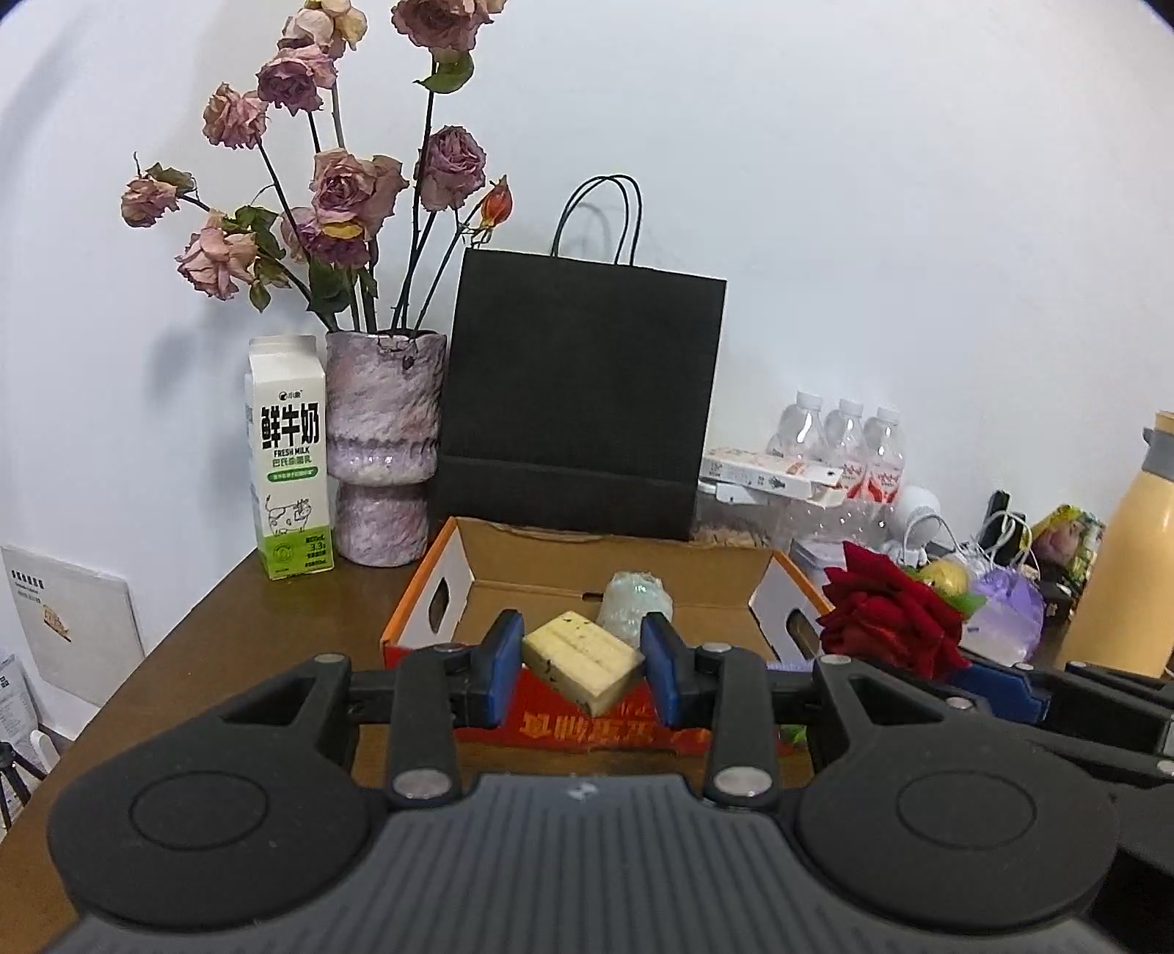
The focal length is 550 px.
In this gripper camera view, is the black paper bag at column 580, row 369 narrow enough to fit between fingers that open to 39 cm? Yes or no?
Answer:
Yes.
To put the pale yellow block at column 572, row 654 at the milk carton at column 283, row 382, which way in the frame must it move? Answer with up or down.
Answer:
Up.
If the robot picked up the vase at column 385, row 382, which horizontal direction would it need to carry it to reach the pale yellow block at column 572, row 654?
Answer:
Right.
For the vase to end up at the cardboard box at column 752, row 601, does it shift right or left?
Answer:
Right.
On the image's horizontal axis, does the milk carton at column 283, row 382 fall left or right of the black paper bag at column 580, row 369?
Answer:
Left.
